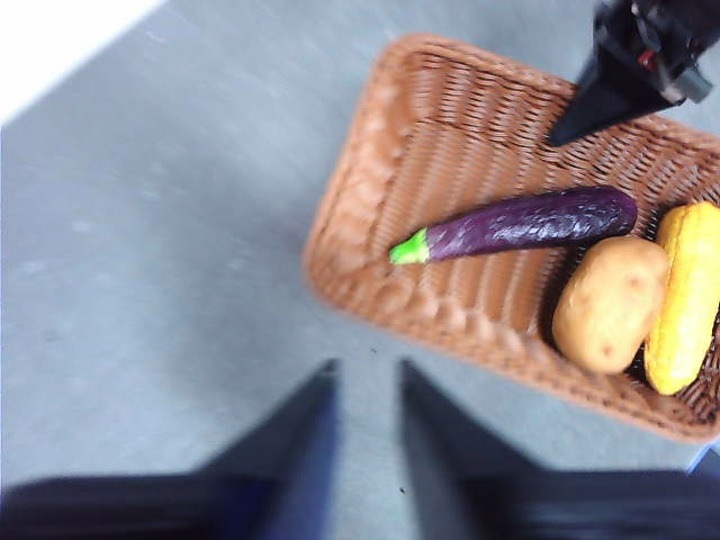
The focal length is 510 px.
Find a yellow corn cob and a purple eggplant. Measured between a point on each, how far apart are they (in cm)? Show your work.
Yellow corn cob: pixel (686, 295), depth ≈ 34.9 cm
Purple eggplant: pixel (529, 223), depth ≈ 38.3 cm
Difference in the image plane ≈ 10.9 cm
Depth difference = 38.3 − 34.9 = 3.4 cm
Straight-line distance = √(difference in the image plane² + depth difference²) = √(10.9² + 3.4²) = 11.4 cm
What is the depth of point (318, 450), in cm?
8.4
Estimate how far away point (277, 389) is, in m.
0.478
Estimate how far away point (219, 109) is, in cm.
60.6
